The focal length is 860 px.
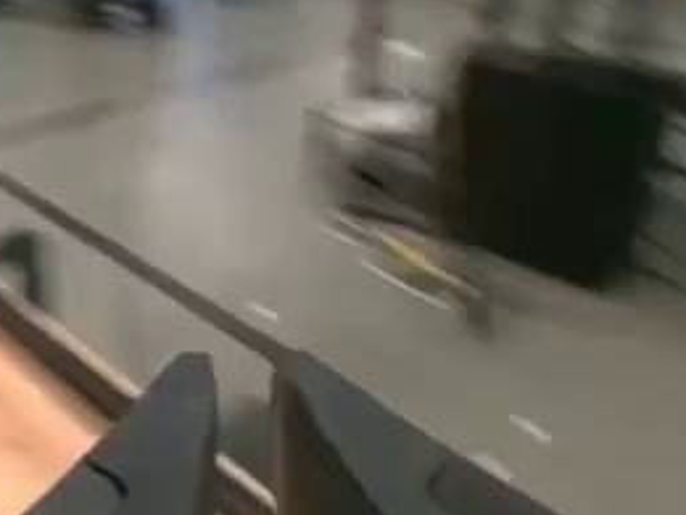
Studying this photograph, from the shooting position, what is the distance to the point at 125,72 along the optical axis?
3.898m

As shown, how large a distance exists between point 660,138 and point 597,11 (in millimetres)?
662

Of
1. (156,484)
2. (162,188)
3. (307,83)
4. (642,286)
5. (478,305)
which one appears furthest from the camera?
(307,83)

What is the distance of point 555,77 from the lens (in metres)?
2.392

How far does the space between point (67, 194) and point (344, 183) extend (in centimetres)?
95.0

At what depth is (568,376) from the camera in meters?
2.218

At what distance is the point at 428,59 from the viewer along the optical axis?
3401 mm

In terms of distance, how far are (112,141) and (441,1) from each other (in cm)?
237.5

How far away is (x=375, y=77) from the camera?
3.461 meters

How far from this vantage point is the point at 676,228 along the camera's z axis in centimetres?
295.8

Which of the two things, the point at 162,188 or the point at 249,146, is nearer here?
the point at 162,188

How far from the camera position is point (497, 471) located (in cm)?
187.6

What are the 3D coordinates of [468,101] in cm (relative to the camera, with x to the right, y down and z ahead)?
(33.6, -43.8, 252.1)

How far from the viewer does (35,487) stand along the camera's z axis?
0.556m

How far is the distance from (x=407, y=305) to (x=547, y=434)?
0.547m

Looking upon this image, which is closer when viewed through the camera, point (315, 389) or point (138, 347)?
point (315, 389)

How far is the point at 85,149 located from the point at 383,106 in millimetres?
1128

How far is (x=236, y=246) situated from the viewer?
101.68 inches

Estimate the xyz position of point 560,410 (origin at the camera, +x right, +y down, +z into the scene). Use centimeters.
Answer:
(47.5, 34.6, 208.9)

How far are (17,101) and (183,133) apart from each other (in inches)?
31.31

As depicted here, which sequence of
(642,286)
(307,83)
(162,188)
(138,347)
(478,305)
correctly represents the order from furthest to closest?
(307,83) → (162,188) → (642,286) → (478,305) → (138,347)

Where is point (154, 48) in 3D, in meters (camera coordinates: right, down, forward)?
(-0.960, -1.064, 4.265)

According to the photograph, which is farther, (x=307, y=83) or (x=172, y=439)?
(x=307, y=83)
